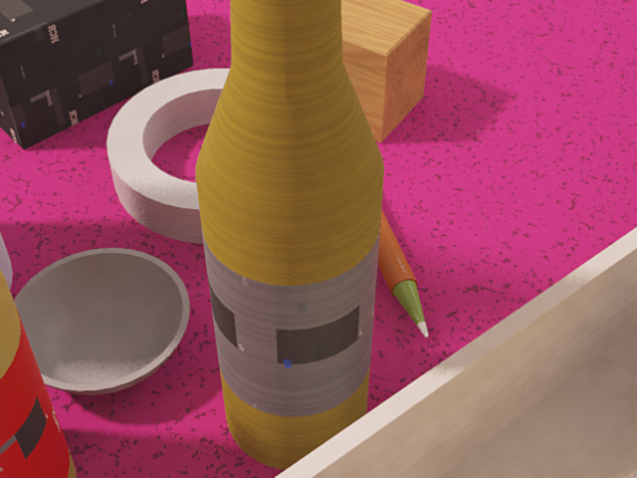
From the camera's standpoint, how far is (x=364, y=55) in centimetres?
47.7

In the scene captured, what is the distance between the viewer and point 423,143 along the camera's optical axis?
1.680ft

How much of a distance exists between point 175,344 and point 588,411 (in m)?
0.18

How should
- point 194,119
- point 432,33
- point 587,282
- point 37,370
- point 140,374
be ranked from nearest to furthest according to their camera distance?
point 37,370 < point 587,282 < point 140,374 < point 194,119 < point 432,33

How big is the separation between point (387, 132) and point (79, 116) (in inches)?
6.81

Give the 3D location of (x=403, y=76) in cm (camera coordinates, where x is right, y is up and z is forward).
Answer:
(4.6, 8.8, 49.9)

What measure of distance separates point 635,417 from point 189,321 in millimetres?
199

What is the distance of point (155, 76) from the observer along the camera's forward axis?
543 mm

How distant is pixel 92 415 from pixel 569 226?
249mm

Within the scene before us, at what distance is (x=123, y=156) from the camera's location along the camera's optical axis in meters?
0.47

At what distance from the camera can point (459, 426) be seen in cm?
34.9

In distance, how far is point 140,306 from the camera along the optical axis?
0.42 m

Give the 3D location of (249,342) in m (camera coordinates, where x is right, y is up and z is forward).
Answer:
(-0.024, -0.035, 0.318)

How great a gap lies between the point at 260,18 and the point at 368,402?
20.6cm

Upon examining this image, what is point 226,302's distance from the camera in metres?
0.31

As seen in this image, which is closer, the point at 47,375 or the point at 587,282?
the point at 587,282

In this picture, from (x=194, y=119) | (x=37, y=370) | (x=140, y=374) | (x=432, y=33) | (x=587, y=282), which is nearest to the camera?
(x=37, y=370)

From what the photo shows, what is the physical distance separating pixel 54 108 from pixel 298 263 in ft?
0.89

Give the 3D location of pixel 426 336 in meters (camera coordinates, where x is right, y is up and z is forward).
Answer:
(0.048, -0.043, 0.412)

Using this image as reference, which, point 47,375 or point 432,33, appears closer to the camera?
point 47,375

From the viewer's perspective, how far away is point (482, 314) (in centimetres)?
43.0

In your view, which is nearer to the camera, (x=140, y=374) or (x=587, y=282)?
(x=587, y=282)

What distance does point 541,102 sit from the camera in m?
0.54
